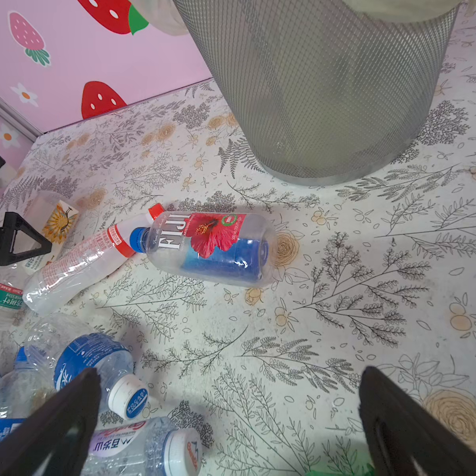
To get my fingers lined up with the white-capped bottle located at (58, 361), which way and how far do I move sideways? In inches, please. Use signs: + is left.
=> 6.8
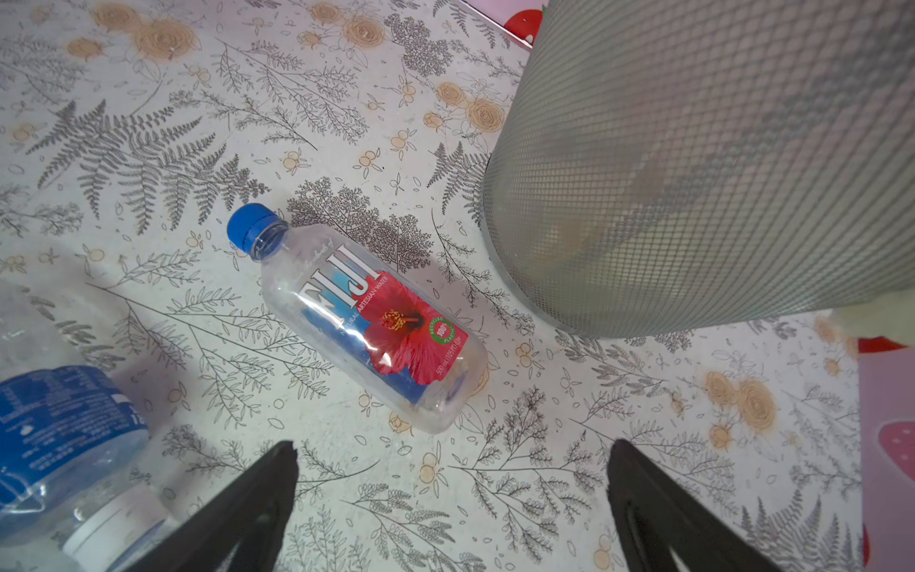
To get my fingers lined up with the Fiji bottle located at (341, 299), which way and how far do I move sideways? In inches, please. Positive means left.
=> 2.5
